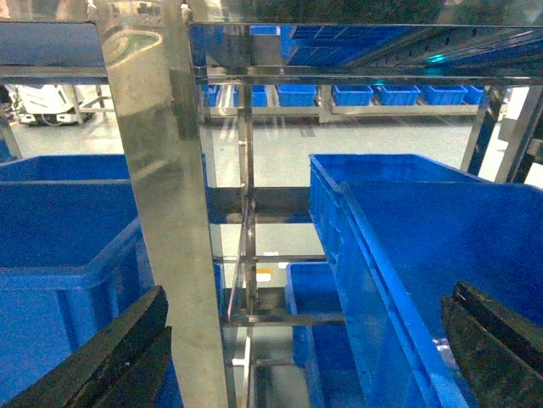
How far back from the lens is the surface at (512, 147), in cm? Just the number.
93.3
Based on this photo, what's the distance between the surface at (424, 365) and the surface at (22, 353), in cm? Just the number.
37.4
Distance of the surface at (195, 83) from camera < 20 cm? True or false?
true
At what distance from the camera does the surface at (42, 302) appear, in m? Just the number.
0.318
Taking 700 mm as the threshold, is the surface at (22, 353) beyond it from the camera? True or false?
false
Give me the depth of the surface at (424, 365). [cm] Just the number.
23.3
